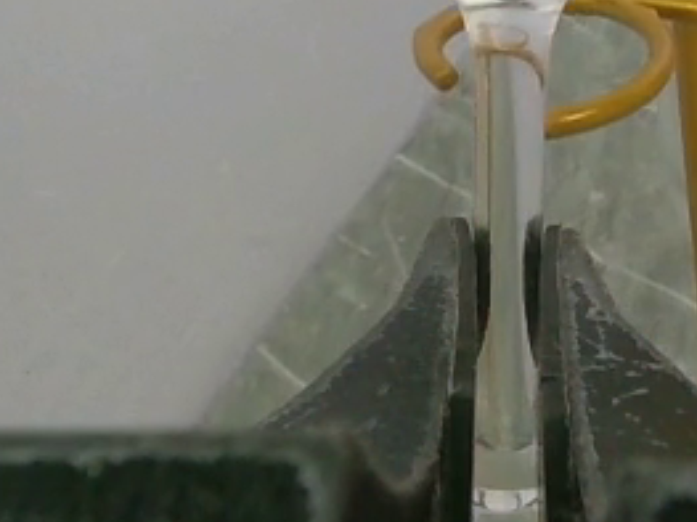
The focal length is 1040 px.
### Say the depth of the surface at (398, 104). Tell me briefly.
63.4 cm or so.

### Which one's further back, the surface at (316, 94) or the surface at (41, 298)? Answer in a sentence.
The farther one is the surface at (316, 94).

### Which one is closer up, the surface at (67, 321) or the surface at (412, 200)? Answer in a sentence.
The surface at (67, 321) is closest.

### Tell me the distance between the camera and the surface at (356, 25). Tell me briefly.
57.7 cm.

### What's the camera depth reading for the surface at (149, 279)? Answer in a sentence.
The depth is 50.3 cm.

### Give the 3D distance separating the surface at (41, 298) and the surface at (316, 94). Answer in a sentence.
That's roughly 18.5 cm.

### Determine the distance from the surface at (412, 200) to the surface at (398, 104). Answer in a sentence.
I'd say 6.4 cm.

